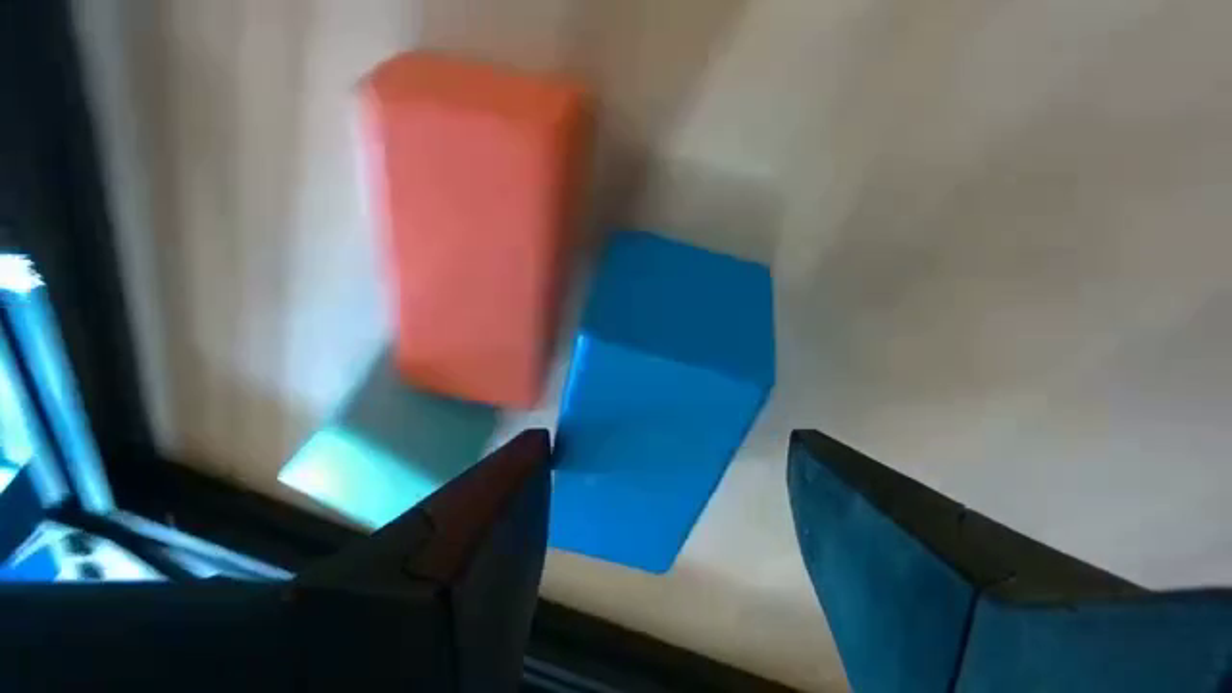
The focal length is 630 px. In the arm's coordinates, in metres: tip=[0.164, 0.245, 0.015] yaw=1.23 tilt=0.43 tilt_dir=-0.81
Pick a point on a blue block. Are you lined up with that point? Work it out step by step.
Blue block: at (663, 393)
Going straight down, the gripper lands at: (677, 460)
Error right in the image ≈ -0.003 m
Error up in the image ≈ 0.016 m
Image right, in the arm's axes = (cos(yaw), sin(yaw)) = (cos(1.23), sin(1.23)) = (0.334, 0.942)
Image up, in the arm's axes = (-sin(yaw), cos(yaw)) = (-0.942, 0.334)
Move = error right × image right + error up × image up = -0.003 × (0.334, 0.942) + 0.016 × (-0.942, 0.334) = (-0.016, 0.003) m
Target = tip + move = (0.164, 0.245) + (-0.016, 0.003) = (0.148, 0.248) m
Distance to move = √((-0.016)² + 0.003²) = 0.016 m
Lined up (within 0.02 m)? 0.016 < 0.02, so yes
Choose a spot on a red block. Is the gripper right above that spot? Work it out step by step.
Red block: at (472, 220)
Going straight down, the gripper lands at: (677, 460)
Error right in the image ≈ -0.037 m
Error up in the image ≈ 0.037 m
Image right, in the arm's axes = (cos(yaw), sin(yaw)) = (cos(1.23), sin(1.23)) = (0.334, 0.942)
Image up, in the arm's axes = (-sin(yaw), cos(yaw)) = (-0.942, 0.334)
Move = error right × image right + error up × image up = -0.037 × (0.334, 0.942) + 0.037 × (-0.942, 0.334) = (-0.047, -0.022) m
Target = tip + move = (0.164, 0.245) + (-0.047, -0.022) = (0.117, 0.223) m
Distance to move = √((-0.047)² + (-0.022)²) = 0.052 m
Lined up (within 0.02 m)? 0.052 ≥ 0.02, so no
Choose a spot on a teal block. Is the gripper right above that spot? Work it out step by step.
Teal block: at (376, 462)
Going straight down, the gripper lands at: (677, 460)
Error right in the image ≈ -0.058 m
Error up in the image ≈ -0.010 m
Image right, in the arm's axes = (cos(yaw), sin(yaw)) = (cos(1.23), sin(1.23)) = (0.334, 0.942)
Image up, in the arm's axes = (-sin(yaw), cos(yaw)) = (-0.942, 0.334)
Move = error right × image right + error up × image up = -0.058 × (0.334, 0.942) + (-0.010) × (-0.942, 0.334) = (-0.010, -0.058) m
Target = tip + move = (0.164, 0.245) + (-0.010, -0.058) = (0.154, 0.187) m
Distance to move = √((-0.010)² + (-0.058)²) = 0.059 m
Lined up (within 0.02 m)? 0.059 ≥ 0.02, so no
